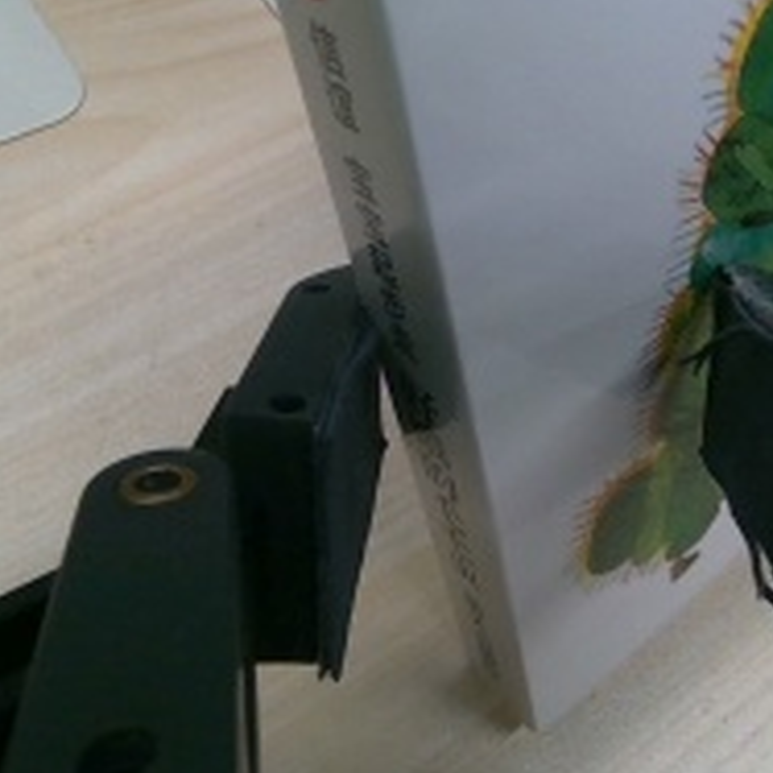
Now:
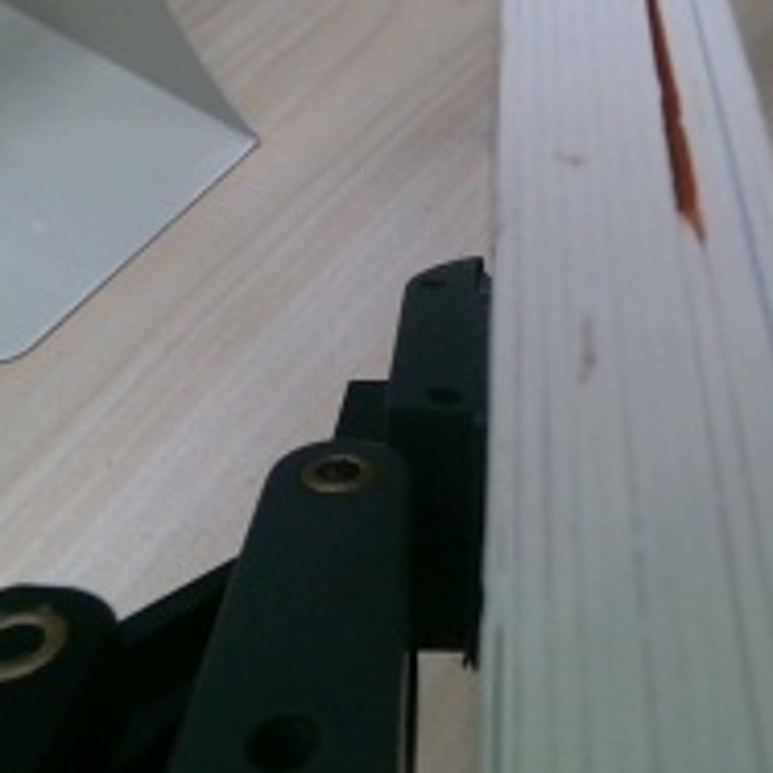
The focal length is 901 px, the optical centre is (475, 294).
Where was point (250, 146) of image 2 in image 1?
out of view
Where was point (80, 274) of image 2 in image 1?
out of view
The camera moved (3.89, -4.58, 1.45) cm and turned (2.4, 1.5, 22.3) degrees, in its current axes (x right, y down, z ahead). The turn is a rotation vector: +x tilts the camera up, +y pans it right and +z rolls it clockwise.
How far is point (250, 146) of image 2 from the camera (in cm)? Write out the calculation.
Same point in image 1: out of view, so can't triangulate
Estimated depth ≈ 23.0 cm
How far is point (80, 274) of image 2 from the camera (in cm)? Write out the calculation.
Same point in image 1: out of view, so can't triangulate
Estimated depth ≈ 20.8 cm
